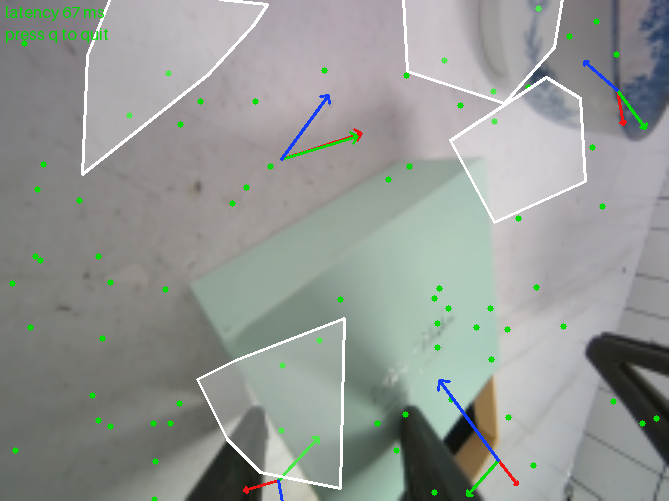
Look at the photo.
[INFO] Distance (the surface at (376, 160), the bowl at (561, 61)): 7 centimetres
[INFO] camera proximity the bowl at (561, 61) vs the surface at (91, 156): The surface at (91, 156)
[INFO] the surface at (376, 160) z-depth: 11 centimetres
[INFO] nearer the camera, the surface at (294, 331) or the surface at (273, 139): The surface at (294, 331)
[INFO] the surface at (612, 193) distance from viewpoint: 33 centimetres
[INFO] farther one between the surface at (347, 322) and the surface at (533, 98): The surface at (533, 98)
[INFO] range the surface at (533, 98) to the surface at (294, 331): 13 centimetres
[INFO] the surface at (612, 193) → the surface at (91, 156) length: 44 centimetres
